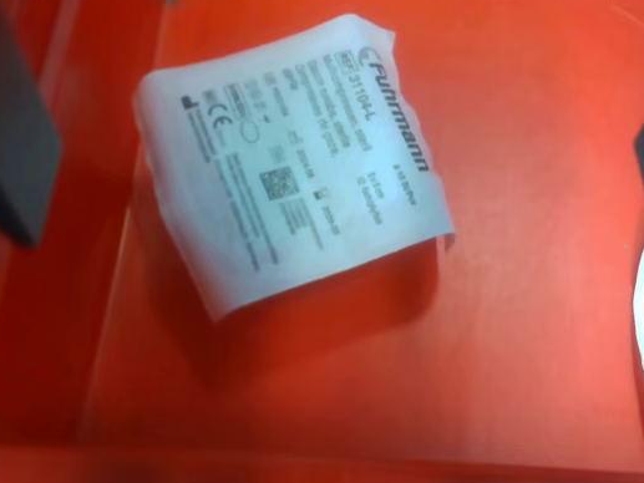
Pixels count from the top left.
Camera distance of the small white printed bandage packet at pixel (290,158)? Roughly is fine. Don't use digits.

One hundred ninety-five millimetres

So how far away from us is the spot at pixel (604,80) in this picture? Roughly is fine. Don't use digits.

Two hundred forty-three millimetres

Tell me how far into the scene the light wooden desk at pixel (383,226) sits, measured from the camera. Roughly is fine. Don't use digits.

Light wooden desk not visible

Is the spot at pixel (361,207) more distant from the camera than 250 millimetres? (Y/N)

N

